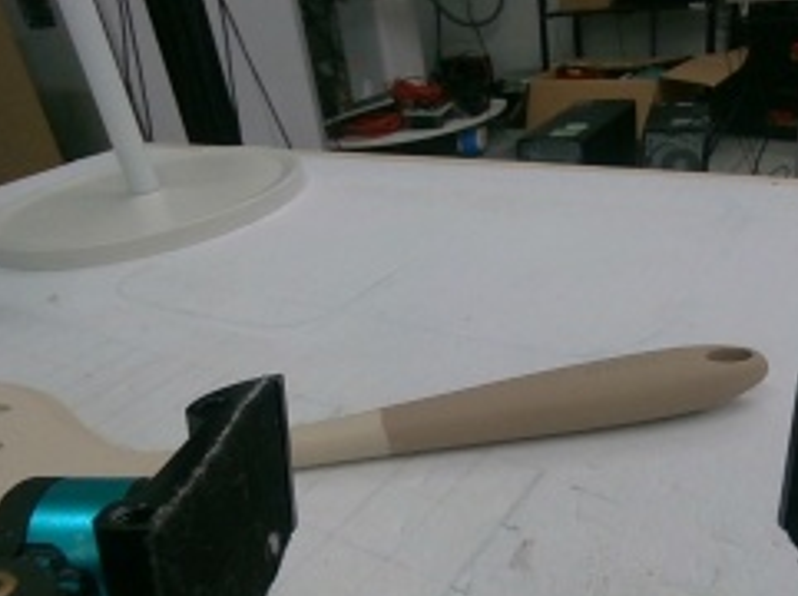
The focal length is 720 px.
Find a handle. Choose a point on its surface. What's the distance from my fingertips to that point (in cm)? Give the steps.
Where the fingertips would meet: at (520, 434), depth ~ 11.2 cm
Handle: at (677, 382), depth ~ 21.1 cm
Forward = object depth - fingertip depth = 21.1 - 11.2 = 9.9 cm
Right of the fingertips ~ 5.4 cm
Down from the fingertips ~ -0.9 cm
Total distance = sqrt(forward**2 + right**2 + down**2) = sqrt(9.9**2 + 5.4**2 + (-0.9)**2) = 11.3 cm
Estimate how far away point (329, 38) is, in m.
3.063
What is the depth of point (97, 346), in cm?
31.4
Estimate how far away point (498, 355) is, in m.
0.265
